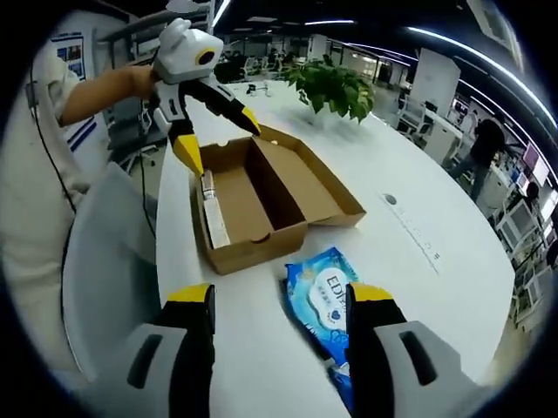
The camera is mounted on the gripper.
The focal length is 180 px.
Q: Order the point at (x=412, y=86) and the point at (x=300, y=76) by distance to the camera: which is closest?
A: point at (x=300, y=76)
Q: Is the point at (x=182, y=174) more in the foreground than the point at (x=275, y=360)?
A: No
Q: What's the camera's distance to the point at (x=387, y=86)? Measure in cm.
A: 409.4
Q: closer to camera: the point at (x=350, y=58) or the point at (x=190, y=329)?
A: point at (x=190, y=329)
